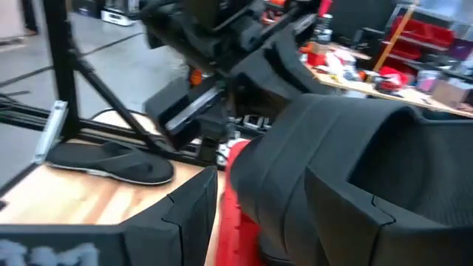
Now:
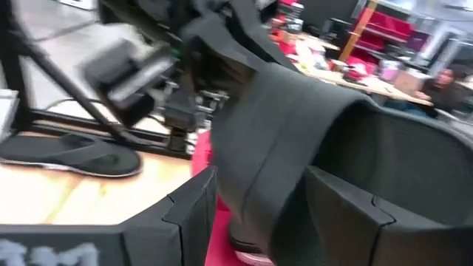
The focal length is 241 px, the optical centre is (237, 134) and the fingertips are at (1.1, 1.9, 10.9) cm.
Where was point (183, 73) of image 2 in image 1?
[226, 99]
